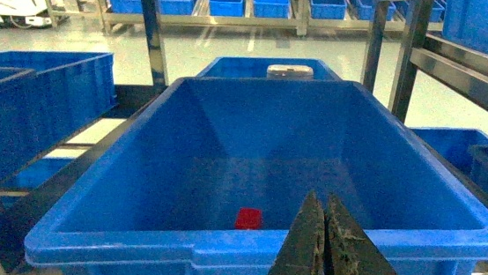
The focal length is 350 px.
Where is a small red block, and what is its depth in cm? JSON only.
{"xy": [248, 219], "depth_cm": 49.0}
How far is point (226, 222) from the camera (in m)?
0.541
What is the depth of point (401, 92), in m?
1.095
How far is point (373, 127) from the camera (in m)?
0.559
